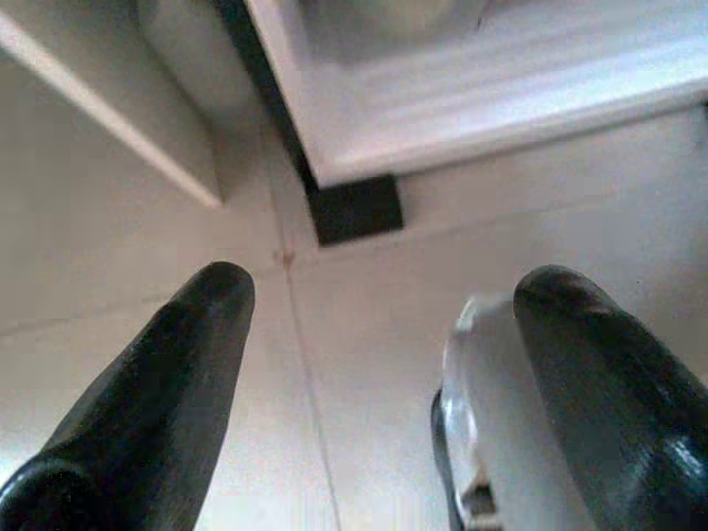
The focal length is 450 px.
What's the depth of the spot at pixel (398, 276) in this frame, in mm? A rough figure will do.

Around 571 millimeters

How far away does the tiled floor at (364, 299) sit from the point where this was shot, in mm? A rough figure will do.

Around 567 millimeters

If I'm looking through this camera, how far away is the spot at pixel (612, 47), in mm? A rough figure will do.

Around 511 millimeters

